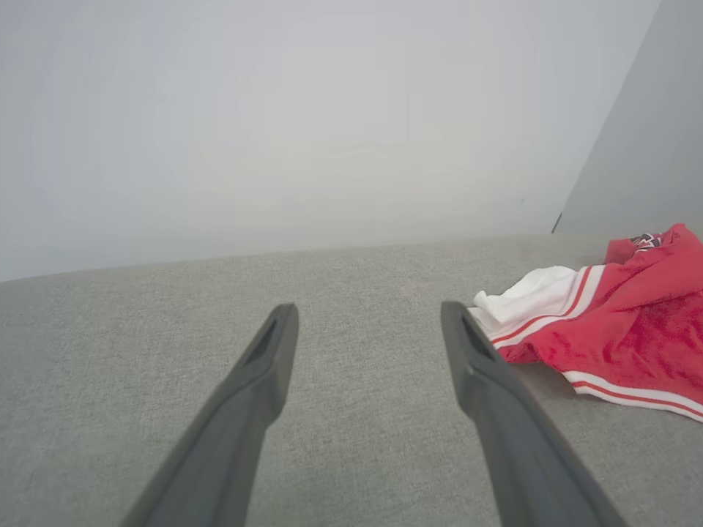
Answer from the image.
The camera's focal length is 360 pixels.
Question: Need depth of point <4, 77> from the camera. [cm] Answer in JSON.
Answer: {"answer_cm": 34.0}

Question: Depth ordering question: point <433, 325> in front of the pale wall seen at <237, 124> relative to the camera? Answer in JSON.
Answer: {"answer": true}

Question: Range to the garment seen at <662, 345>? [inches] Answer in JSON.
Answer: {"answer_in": 10.3}

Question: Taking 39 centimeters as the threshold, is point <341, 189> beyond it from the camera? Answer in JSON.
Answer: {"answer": true}

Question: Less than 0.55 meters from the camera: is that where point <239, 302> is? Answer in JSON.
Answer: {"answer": true}

